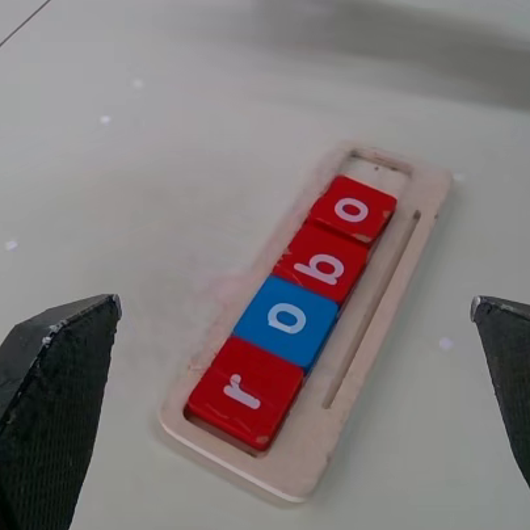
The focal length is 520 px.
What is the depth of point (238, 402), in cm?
17.6
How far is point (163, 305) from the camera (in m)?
0.208
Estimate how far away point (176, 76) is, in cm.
29.8
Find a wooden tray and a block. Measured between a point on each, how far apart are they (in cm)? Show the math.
Wooden tray: at (284, 472), depth ≈ 16.7 cm
Block: at (286, 319), depth ≈ 19.6 cm
Difference across the image ≈ 4.7 cm
Depth difference = 19.6 − 16.7 = 2.9 cm
Total distance = √(difference across the image² + depth difference²) = √(4.7² + 2.9²) = 5.5 cm
